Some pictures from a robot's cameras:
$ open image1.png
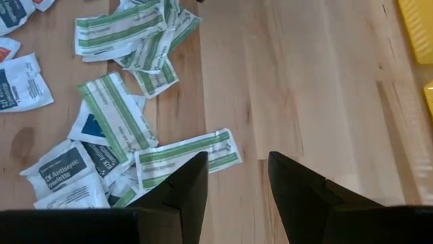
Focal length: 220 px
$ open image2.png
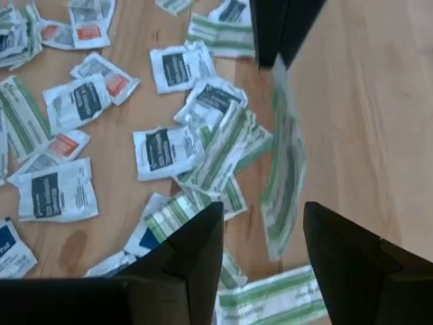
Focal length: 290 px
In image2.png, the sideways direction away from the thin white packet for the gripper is right.
